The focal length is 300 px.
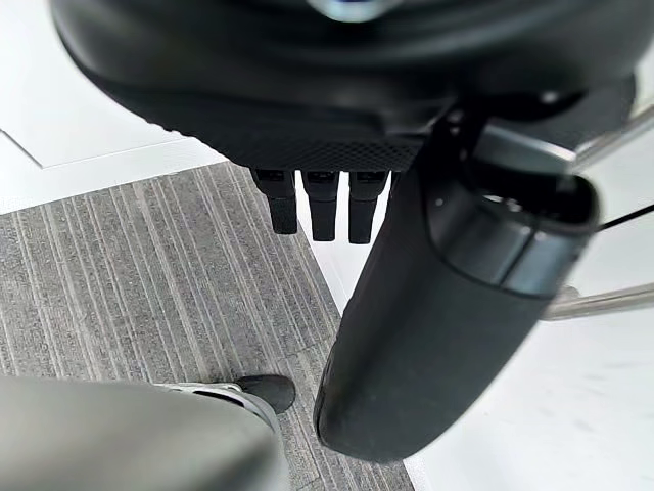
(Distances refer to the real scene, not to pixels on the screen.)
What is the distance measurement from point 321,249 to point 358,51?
57.5 centimetres

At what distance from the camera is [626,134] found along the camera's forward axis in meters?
0.129

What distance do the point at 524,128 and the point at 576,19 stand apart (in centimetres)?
1.4

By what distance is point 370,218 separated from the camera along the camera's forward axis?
0.499 feet

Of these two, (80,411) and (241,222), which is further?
(241,222)

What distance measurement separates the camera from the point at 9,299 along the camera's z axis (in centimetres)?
51.9

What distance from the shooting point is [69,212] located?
57.4cm

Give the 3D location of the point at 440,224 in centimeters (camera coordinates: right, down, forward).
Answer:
(1.7, -0.6, 5.1)

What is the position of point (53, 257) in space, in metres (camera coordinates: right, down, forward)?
(-0.526, -0.004, 0.551)

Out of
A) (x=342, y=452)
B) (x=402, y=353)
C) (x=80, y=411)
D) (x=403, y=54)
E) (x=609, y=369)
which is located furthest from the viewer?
(x=609, y=369)

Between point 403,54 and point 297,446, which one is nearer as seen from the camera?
point 403,54

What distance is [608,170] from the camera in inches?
5.72

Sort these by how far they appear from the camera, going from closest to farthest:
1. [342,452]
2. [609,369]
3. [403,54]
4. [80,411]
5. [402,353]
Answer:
[403,54]
[402,353]
[342,452]
[80,411]
[609,369]

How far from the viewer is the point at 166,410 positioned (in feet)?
0.462

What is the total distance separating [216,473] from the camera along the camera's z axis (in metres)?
0.133

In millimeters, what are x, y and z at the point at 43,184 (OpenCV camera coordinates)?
(-512, -129, 516)

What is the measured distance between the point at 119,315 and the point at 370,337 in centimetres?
64.0

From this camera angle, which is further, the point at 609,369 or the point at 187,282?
the point at 187,282

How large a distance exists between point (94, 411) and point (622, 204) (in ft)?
0.823

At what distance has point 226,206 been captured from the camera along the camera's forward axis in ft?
2.127

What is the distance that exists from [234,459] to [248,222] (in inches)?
21.86

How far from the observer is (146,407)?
5.36 inches

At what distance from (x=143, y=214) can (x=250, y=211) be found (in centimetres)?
20.5
